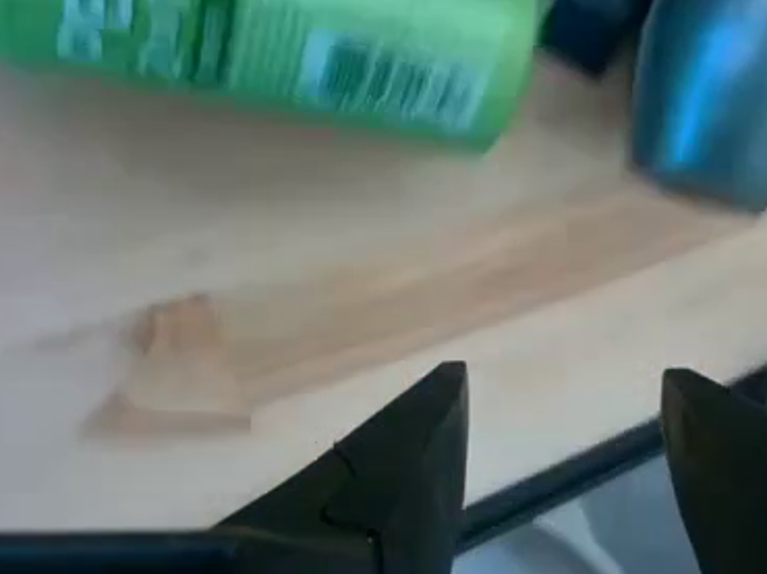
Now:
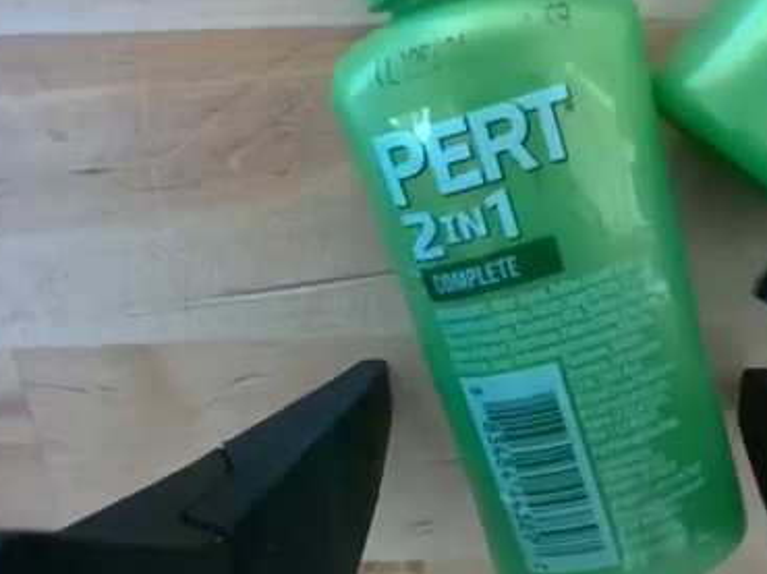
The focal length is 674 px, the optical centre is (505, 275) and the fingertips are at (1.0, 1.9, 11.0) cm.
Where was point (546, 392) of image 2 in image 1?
[330, 48]
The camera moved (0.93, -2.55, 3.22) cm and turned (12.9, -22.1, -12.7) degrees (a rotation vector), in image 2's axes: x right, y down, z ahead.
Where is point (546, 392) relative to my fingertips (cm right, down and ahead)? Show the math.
Same point in image 1: (330, 48)
Lens distortion: small
With the camera's turn undone = (330, 48) rotated by (-12.9, 22.1, 12.7) degrees = (630, 207)
Disparity in y = 207 - 392 = -185 px
Pixels from centre = 207 - 275 = -68 px
Depth = (focal length * move down - pixels from centre * move ahead) / disparity = (674 * (-2.55) - (-68) * 3.22) / (-185) = (-1718.7 - (-218.96)) / (-185) = -1499.74 / (-185) = 8.1 cm
Right of the camera = (x - centre x) * depth / focal length = (546 - 505) * 8.1 / 674 = 0.5 cm
Down from the camera = (y - centre y) * depth / focal length = (392 - 275) * 8.1 / 674 = 1.4 cm
From the fingertips = (right, down, depth) - fingertips = (0.5, 1.4, 8.1) - (1.0, 1.9, 11.0) = (-0.5, -0.5, -2.9) cm
Would closing now pinch that exact spot? maybe
